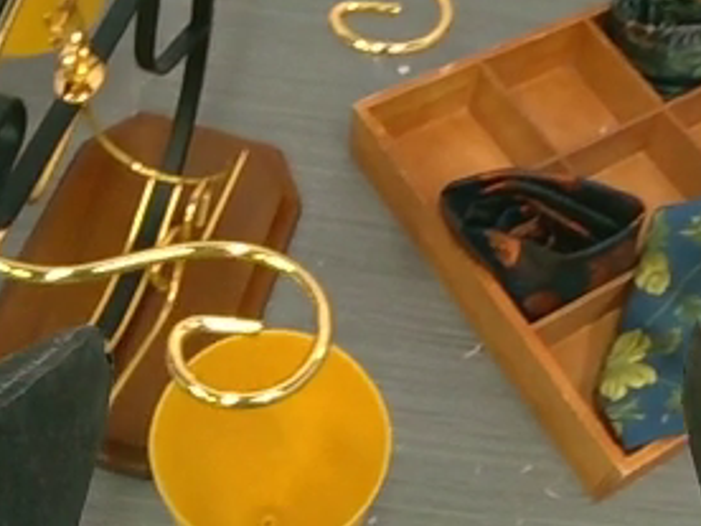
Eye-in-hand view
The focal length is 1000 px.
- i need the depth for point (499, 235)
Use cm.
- 53.1 cm.
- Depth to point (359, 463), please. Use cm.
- 38.4 cm.
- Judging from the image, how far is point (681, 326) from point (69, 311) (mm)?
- 324 mm.
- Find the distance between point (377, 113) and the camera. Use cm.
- 59.7 cm.
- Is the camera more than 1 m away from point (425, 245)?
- No.
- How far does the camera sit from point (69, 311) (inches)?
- 21.3 in.
